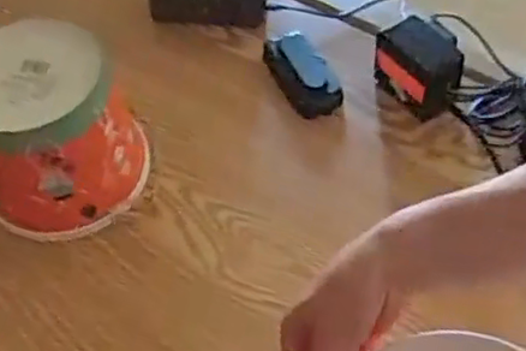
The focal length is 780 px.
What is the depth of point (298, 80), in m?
0.79
